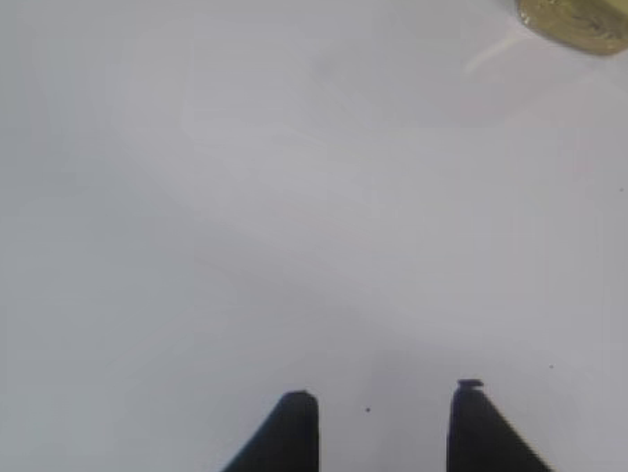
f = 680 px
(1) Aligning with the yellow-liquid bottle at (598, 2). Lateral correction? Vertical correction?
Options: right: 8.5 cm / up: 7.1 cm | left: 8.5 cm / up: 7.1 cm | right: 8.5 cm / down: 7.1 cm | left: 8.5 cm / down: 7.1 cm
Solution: right: 8.5 cm / up: 7.1 cm
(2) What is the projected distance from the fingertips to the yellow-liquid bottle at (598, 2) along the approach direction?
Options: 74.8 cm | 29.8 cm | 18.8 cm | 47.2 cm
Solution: 18.8 cm
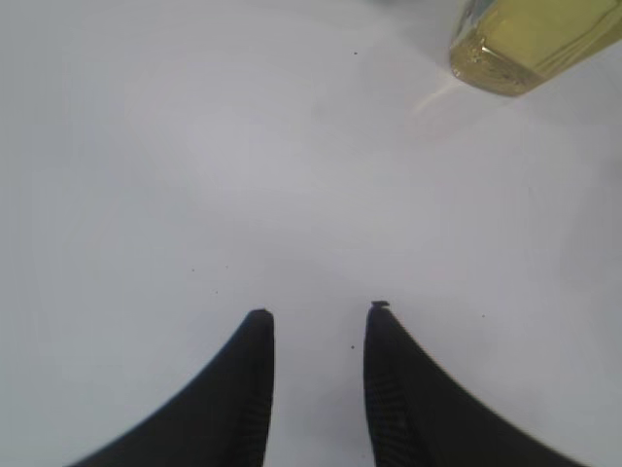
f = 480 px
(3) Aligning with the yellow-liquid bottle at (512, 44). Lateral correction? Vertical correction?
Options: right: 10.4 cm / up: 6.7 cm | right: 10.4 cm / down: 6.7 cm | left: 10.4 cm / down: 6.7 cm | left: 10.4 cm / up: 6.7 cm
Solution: right: 10.4 cm / up: 6.7 cm
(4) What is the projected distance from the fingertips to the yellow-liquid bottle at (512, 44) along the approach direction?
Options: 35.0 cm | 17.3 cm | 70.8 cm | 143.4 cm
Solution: 17.3 cm
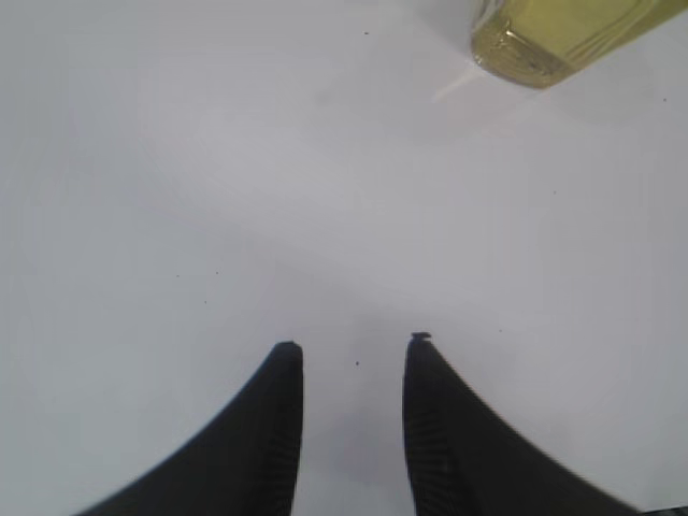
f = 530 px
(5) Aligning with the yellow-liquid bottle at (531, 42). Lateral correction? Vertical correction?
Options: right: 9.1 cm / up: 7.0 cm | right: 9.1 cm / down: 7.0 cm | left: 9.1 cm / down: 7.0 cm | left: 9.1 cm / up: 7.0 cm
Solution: right: 9.1 cm / up: 7.0 cm
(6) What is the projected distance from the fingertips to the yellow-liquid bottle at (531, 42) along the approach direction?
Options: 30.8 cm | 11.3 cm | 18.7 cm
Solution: 18.7 cm
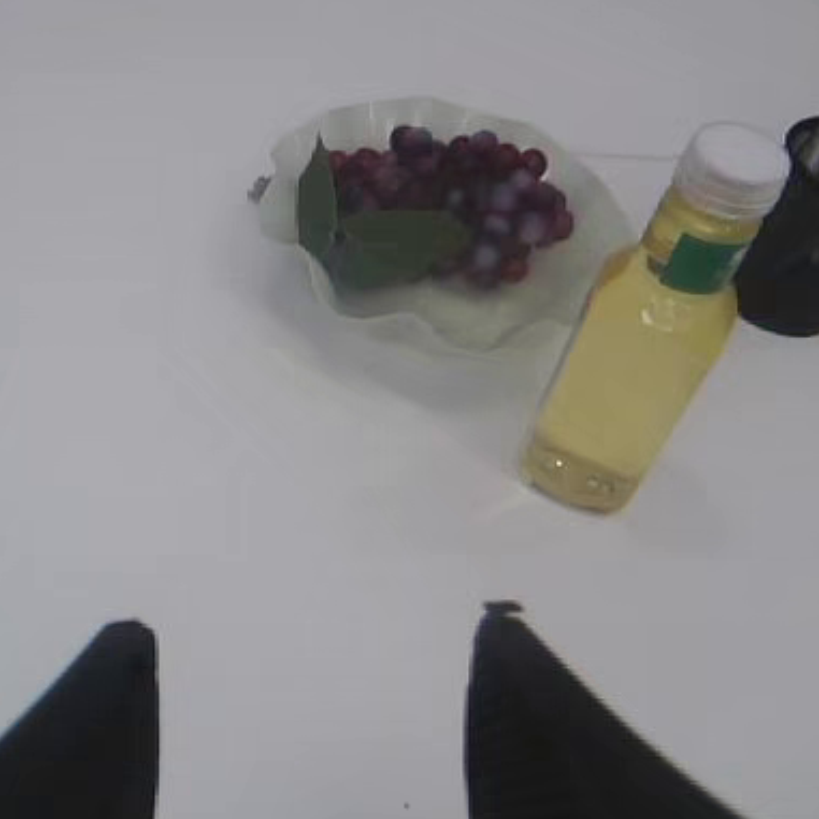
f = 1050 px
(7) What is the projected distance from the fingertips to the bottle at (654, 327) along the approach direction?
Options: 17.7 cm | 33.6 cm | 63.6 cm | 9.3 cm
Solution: 33.6 cm
